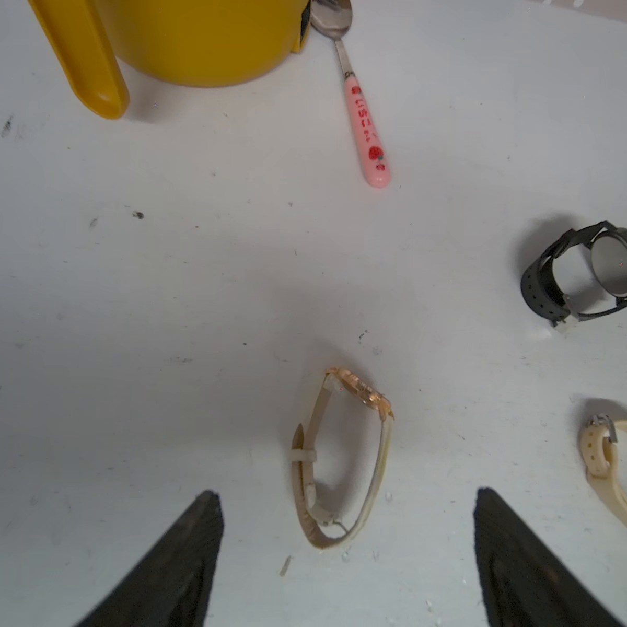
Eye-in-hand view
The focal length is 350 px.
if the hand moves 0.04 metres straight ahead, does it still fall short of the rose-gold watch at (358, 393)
yes

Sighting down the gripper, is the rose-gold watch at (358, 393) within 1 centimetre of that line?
no

